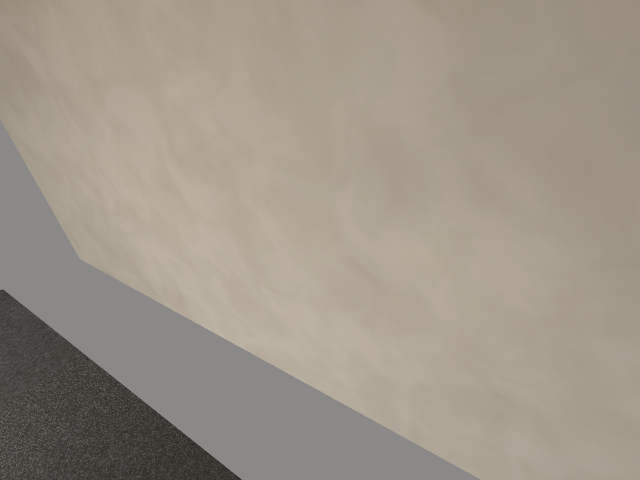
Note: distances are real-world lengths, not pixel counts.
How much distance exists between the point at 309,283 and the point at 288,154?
68.2 cm

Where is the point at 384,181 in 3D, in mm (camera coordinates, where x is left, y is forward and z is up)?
(-221, 1570, 200)

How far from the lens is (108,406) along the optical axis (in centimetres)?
294.7

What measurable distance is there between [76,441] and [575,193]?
2966 mm

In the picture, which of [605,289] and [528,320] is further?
[528,320]

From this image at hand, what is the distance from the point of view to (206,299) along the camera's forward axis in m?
3.105

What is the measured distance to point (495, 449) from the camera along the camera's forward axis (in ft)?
6.539

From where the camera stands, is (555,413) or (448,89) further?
(555,413)

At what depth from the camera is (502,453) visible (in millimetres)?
1977

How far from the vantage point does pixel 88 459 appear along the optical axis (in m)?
2.647

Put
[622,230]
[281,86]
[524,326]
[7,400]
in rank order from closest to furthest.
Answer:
[622,230] < [524,326] < [281,86] < [7,400]

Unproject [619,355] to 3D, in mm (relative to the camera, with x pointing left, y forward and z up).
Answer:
(-891, 1365, -344)

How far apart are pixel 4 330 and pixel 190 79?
3.132 meters

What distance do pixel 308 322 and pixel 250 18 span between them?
4.834 feet

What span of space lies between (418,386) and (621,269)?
3.661 ft

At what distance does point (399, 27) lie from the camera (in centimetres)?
124.5

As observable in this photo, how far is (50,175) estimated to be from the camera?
3747 mm

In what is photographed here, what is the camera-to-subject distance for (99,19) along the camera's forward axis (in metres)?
2.113

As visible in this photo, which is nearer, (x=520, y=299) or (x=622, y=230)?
(x=622, y=230)

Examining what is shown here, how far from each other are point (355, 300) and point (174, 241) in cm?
141.8

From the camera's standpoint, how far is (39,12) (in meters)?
2.423

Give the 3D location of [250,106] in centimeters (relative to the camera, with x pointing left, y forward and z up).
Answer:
(27.1, 178.9, 52.1)

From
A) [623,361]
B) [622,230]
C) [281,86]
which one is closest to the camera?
[622,230]
